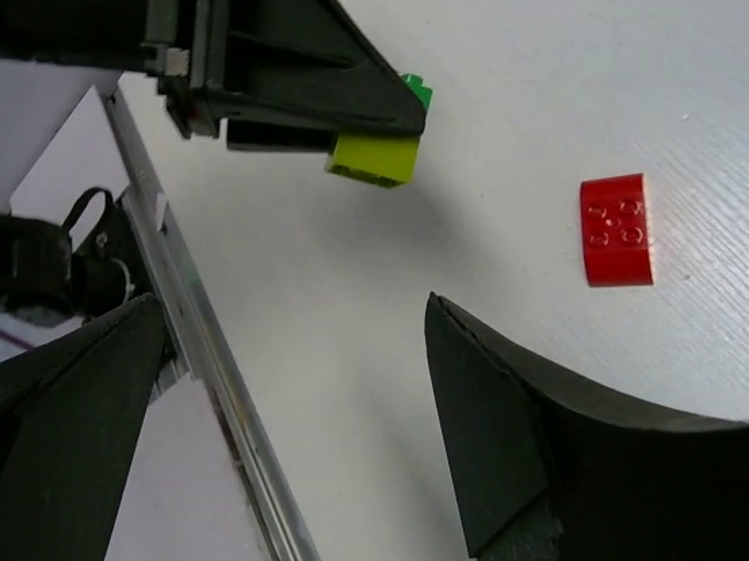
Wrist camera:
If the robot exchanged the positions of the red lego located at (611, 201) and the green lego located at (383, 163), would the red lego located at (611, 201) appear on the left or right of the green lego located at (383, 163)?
left
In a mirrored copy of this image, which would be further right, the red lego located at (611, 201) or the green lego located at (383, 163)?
the green lego
